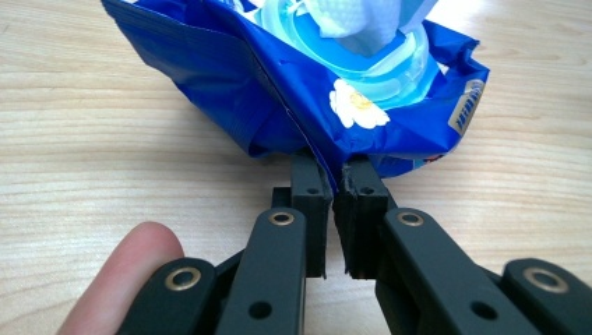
the spot at pixel (238, 219) distance from lens: 13.4 cm
the spot at pixel (443, 42) distance from the spot at pixel (467, 201): 10.3 cm
true distance the spot at pixel (479, 198) to the spot at pixel (238, 219): 13.1 cm
